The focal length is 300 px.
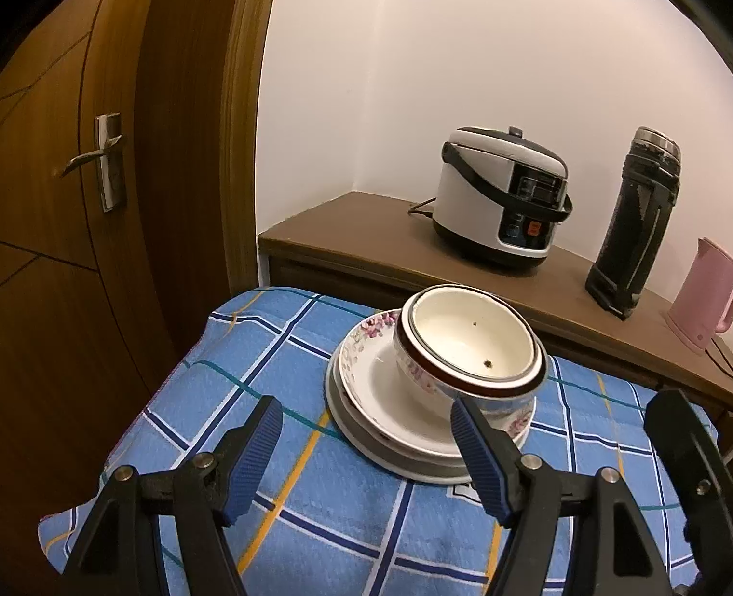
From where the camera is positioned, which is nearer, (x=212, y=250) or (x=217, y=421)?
(x=217, y=421)

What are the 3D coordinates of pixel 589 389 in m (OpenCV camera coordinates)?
(0.281, 0.107, 0.282)

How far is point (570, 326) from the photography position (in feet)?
1.083

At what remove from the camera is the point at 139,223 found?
0.383m

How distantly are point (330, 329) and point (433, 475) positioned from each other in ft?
0.624

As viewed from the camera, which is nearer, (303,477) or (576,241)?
(303,477)

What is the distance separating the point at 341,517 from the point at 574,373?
325 millimetres

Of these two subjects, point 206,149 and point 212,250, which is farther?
point 212,250

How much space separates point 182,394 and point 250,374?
0.068 meters

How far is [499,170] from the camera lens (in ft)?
1.116

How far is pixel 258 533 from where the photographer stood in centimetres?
13.7

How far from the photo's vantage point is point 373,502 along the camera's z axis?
17.0 centimetres

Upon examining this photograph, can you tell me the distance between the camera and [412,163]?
0.676 m

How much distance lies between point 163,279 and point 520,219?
1.897 ft

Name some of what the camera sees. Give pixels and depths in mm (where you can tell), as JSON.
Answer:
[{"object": "bench", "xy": [362, 227], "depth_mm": 496}, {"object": "blue checked cloth", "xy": [246, 348], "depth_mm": 277}, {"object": "pink kettle", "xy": [704, 299]}, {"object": "dark flask", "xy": [637, 222]}, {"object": "rice cooker", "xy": [499, 198], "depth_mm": 352}]

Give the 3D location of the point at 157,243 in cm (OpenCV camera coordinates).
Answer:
(-34.4, -9.7, 39.7)

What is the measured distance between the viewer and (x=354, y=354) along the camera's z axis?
0.838 ft

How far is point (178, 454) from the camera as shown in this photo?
17.0 cm
